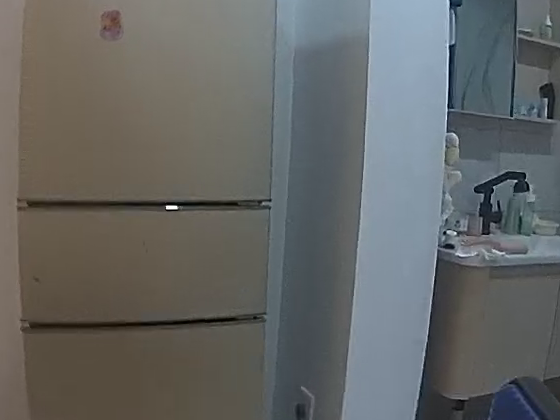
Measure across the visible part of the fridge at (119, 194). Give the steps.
Physical span ~ 50.6 cm
Edge pixels: (18, 192), (270, 199)
Span in pixels = sqrt((270 - 18)**2 + (199 - 192)**2) = 252 px
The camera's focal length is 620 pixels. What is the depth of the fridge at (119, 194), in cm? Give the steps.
Distance = focal length * physical span / span in pixels = 620 * 50.6 / 252 = 124.5 cm
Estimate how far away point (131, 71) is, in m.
1.162
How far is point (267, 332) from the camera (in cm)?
189.1
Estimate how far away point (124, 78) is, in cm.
115.9
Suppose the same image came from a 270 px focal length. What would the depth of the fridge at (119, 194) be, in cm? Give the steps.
Distance = focal length * physical span / span in pixels = 270 * 50.6 / 252 = 54.2 cm
